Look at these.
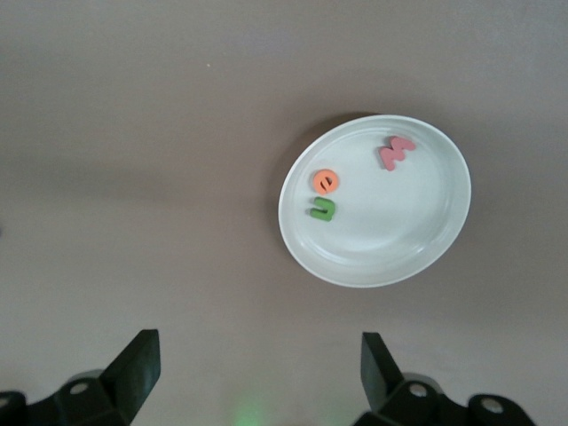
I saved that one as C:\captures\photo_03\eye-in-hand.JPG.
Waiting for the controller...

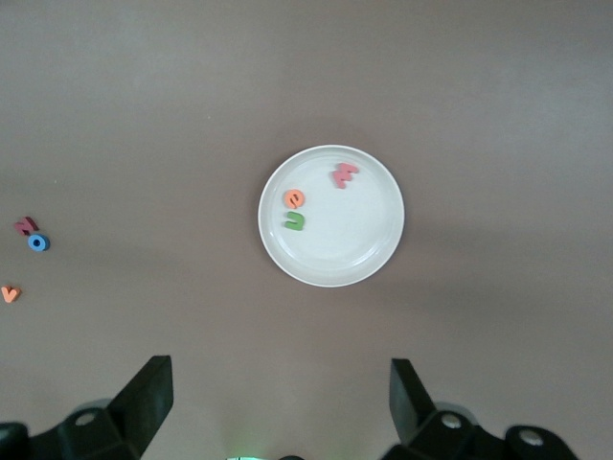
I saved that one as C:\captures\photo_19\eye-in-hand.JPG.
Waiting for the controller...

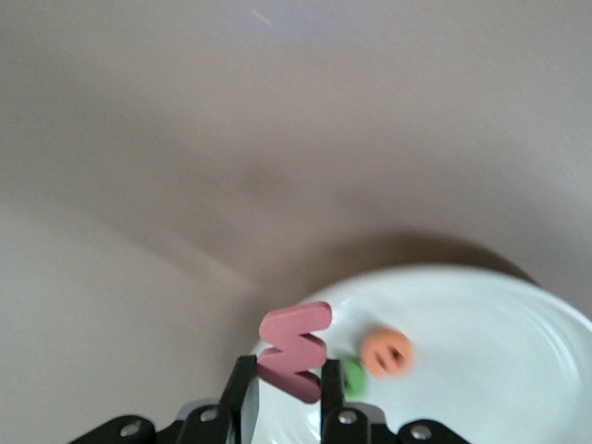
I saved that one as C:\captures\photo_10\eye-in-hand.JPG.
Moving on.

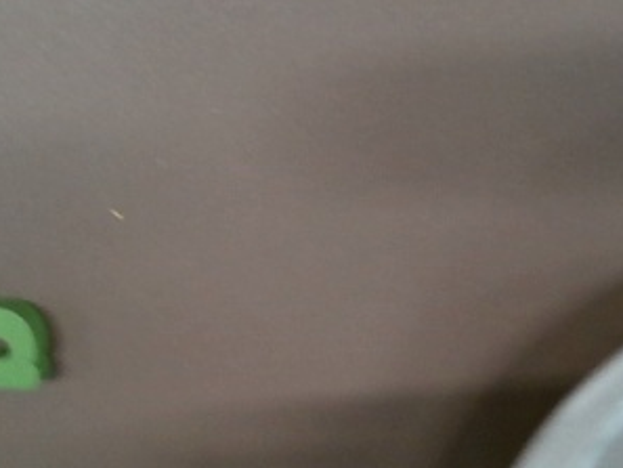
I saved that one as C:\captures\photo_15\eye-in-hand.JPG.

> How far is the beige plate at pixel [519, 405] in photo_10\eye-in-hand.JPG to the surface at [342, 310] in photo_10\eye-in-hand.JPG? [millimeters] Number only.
117
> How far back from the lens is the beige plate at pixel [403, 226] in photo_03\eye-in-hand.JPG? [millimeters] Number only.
389
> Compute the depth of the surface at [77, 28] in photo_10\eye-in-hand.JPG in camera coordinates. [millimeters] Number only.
187
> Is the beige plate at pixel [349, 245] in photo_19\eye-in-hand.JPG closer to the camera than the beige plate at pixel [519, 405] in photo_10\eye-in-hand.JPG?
nope
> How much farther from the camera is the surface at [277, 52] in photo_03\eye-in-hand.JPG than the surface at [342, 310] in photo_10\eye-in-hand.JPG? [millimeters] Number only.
97
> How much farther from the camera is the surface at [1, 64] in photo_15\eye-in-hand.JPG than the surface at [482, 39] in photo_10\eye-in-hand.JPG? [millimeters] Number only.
31
